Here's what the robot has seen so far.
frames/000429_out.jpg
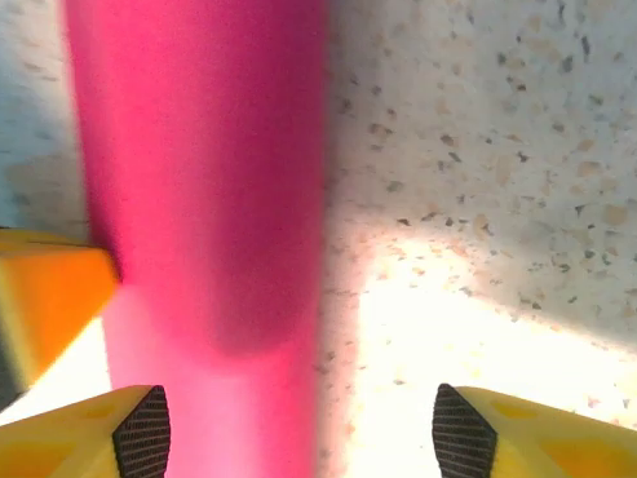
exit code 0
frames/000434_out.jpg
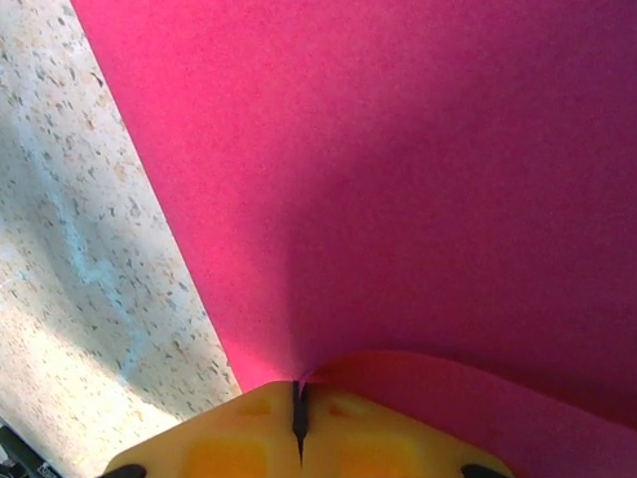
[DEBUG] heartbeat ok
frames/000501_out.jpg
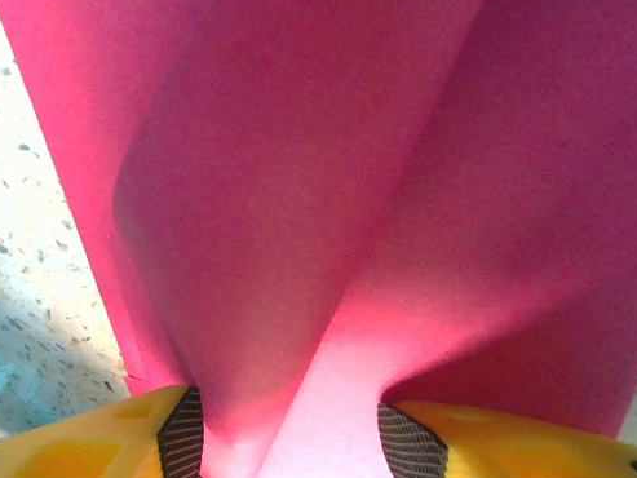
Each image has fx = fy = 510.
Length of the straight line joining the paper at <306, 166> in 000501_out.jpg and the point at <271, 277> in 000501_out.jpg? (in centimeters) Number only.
2.1
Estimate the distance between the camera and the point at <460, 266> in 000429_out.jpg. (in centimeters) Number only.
11.3
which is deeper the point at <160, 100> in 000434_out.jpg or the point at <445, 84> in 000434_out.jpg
point at <160, 100> in 000434_out.jpg
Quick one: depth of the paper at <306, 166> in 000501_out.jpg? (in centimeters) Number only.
6.7
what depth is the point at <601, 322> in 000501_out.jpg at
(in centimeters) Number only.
6.6
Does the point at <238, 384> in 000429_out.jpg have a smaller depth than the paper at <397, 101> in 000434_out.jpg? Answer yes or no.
No
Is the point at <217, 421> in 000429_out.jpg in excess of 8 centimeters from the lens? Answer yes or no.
Yes
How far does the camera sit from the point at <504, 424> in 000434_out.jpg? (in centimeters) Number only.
6.9
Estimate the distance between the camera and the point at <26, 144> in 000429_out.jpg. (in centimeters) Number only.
14.9
